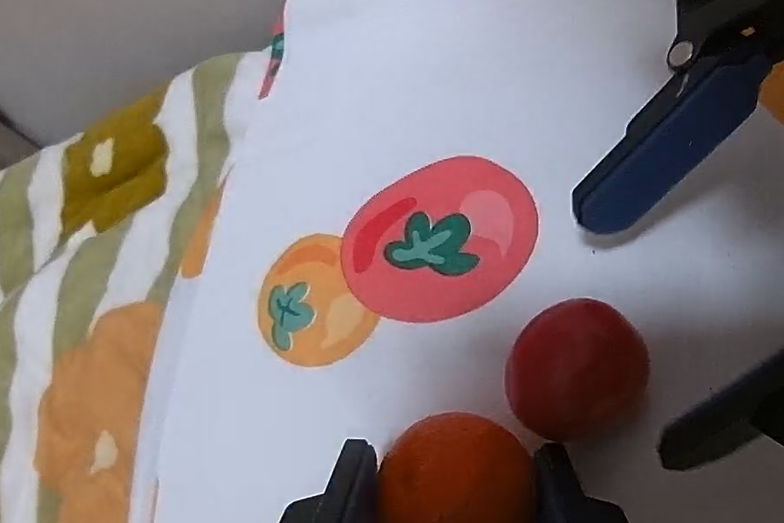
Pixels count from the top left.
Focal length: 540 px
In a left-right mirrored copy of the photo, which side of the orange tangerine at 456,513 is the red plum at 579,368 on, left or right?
left

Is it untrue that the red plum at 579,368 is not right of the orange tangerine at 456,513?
yes

